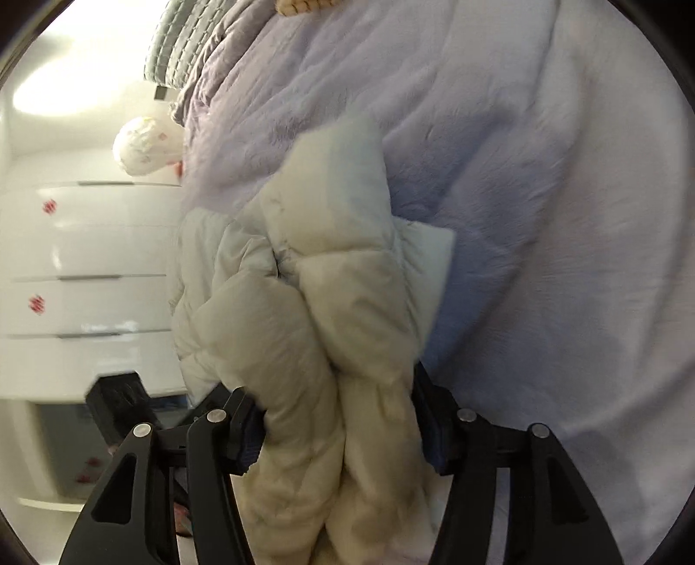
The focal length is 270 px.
camera to the spot at (224,301) distance pls
Give it in meters. 0.089 metres
which one is more distant the spot at (223,440) or the spot at (137,390) the spot at (137,390)
How far off is the spot at (474,433) from whoever took this picture? Give it in meters. 0.063 metres
